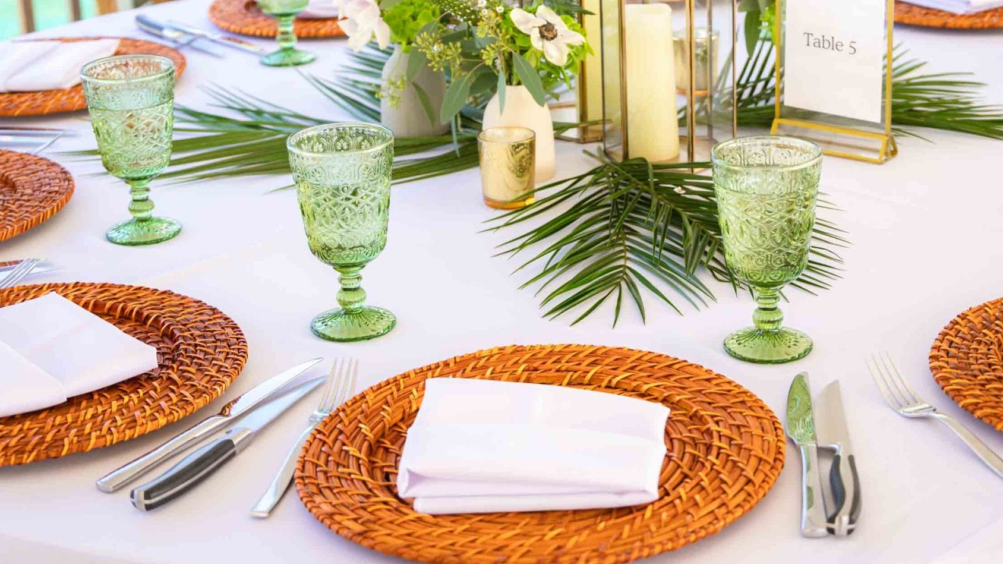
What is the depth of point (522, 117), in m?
1.462
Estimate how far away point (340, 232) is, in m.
1.105
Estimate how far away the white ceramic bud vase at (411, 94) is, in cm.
159.8
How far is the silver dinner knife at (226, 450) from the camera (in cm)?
92.2
